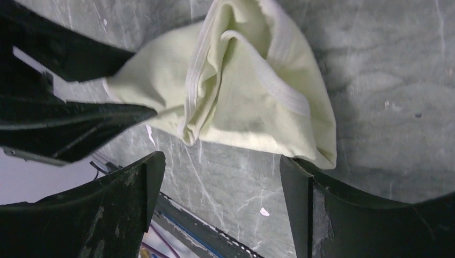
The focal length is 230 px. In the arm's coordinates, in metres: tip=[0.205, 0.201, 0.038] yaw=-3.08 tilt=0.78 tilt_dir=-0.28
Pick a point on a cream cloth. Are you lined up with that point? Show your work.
Cream cloth: pixel (225, 74)
Going straight down, the gripper lands at: (233, 149)
Gap right in the picture ≈ -0.012 m
Gap up in the picture ≈ 0.046 m
Picture right, in the arm's axes = (cos(yaw), sin(yaw)) = (cos(-3.08), sin(-3.08)) = (-0.998, -0.062)
Picture up, in the arm's axes = (-sin(yaw), cos(yaw)) = (0.062, -0.998)
Move = gap right · picture right + gap up · picture up = -0.012 · (-0.998, -0.062) + 0.046 · (0.062, -0.998) = (0.015, -0.045) m
Target = tip + move = (0.205, 0.201) + (0.015, -0.045) = (0.220, 0.156) m
Distance to move = √(0.015² + (-0.045)²) = 0.047 m
Lined up (within 0.02 m)? 0.047 ≥ 0.02, so no
